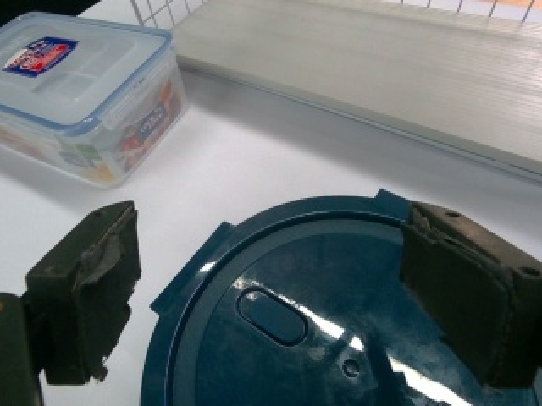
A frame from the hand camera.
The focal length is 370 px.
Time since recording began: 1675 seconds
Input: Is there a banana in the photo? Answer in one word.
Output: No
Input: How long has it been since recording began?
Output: It has been 1675 seconds since recording began.
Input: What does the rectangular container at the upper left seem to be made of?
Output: It seems to be made of clear plastic.
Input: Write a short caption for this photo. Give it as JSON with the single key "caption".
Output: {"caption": "A gripper over a round dark blue lid, with a clear plastic food container nearby on a white surface"}
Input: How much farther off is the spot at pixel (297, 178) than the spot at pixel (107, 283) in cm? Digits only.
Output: 18.9
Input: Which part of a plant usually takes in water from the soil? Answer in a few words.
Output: The roots
